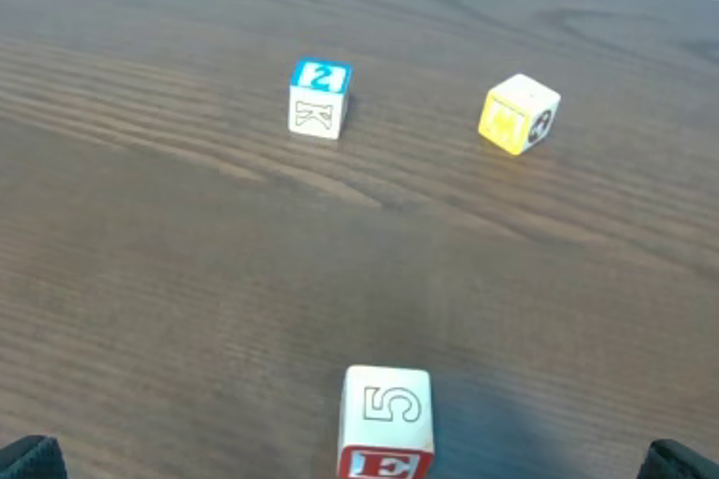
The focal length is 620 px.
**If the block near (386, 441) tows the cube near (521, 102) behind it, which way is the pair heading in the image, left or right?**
Left.

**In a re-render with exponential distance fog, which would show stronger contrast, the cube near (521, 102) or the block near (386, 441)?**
The block.

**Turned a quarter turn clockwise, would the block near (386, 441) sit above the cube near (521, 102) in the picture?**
Yes.

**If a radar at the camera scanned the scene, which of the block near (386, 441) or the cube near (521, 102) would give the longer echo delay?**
The cube.

